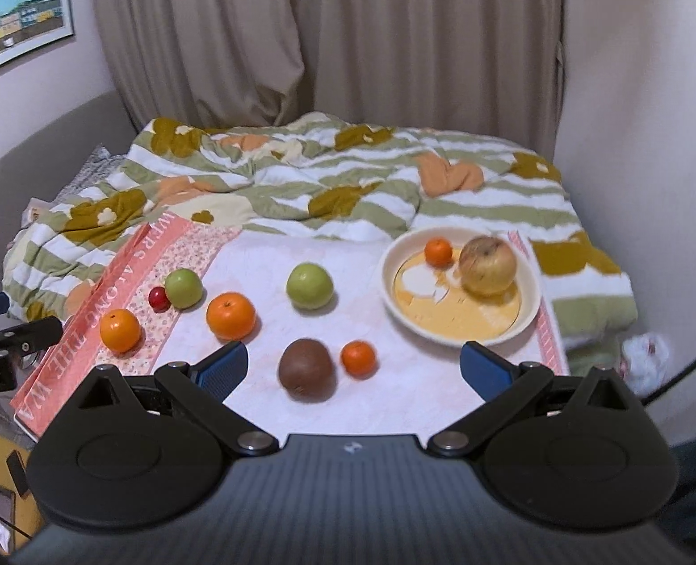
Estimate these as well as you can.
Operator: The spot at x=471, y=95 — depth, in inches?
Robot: About 48.5 inches
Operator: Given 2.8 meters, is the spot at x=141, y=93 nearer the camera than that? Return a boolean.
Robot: True
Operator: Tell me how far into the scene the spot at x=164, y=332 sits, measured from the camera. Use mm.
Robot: About 391 millimeters
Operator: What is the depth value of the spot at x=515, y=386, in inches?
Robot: About 3.0 inches
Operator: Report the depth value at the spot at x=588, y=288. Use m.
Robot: About 0.508 meters
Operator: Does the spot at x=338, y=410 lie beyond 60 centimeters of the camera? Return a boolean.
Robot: False
